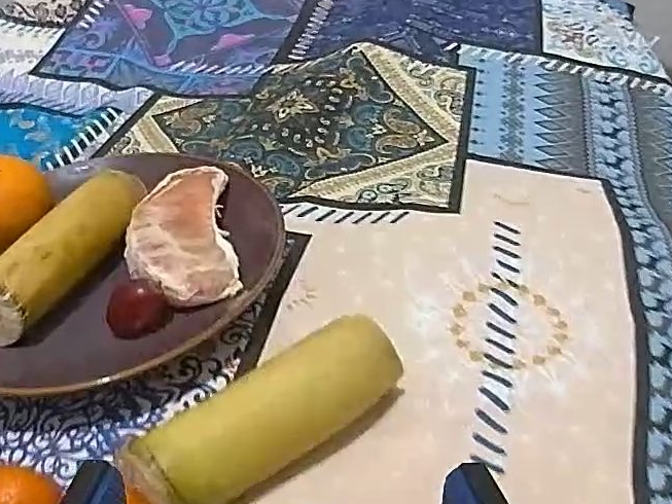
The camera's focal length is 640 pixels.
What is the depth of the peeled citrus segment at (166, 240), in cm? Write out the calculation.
Physical size ≈ 4.7 cm
Endpoints: (124, 246), (225, 233)
Size in pixels = √((225 − 124)² + (246 − 233)²) = 102 px
Depth = focal length × physical size / size in pixels = 640 × 4.7 / 102 = 29.5 cm
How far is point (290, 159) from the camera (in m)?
0.383
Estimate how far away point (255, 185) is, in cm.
32.7
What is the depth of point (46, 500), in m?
0.201
